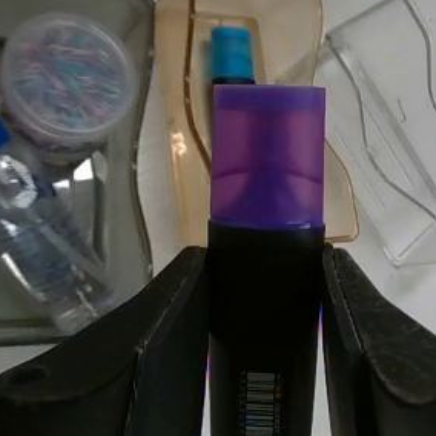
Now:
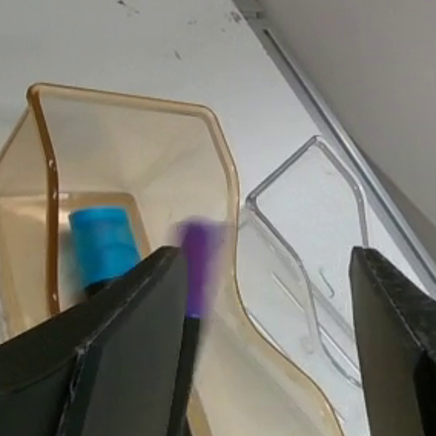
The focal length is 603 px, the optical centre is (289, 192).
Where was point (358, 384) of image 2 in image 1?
[407, 191]
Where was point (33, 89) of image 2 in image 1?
out of view
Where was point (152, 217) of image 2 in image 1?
[268, 37]
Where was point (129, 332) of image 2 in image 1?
on the gripper
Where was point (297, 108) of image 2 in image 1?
out of view
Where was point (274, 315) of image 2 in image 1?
[350, 127]
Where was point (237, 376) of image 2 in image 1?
hidden
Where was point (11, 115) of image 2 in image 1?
out of view
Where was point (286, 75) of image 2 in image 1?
out of view
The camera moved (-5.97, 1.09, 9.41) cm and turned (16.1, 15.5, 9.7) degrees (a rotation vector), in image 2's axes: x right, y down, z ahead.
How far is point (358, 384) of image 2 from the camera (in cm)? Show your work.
Same point in image 1: (407, 191)
Lens distortion: small
Corrected for the turn = (407, 191) rotated by (-16.1, -15.5, -9.7) degrees = (256, 357)
Disparity in x = 256 − 358 = -102 px
Pixels from centre = 256 − 289 = -33 px
Depth = (focal length × move right − pixels from centre × move ahead) / disparity = (603 × (-5.97) − (-33) × 9.41) / (-102) = (-3599.91 − (-310.53)) / (-102) = -3289.38 / (-102) = 32.2 cm
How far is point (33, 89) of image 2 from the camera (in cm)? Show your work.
Same point in image 1: out of view, so can't triangulate
Depth by eye ≈ 19.1 cm
